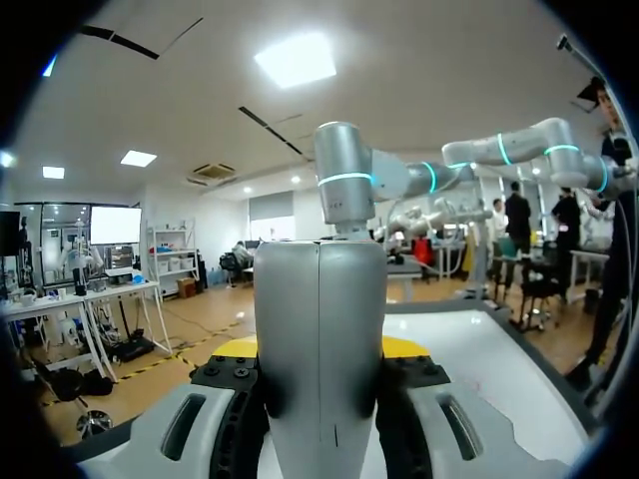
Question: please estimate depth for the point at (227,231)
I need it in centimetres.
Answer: 531.4 centimetres

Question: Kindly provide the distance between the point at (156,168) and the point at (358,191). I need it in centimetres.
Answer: 431.2 centimetres

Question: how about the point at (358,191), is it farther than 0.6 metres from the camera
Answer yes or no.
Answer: no

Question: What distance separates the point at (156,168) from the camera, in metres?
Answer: 2.843 metres

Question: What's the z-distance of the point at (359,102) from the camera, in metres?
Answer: 2.101 metres

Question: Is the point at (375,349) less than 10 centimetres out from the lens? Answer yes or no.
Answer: yes

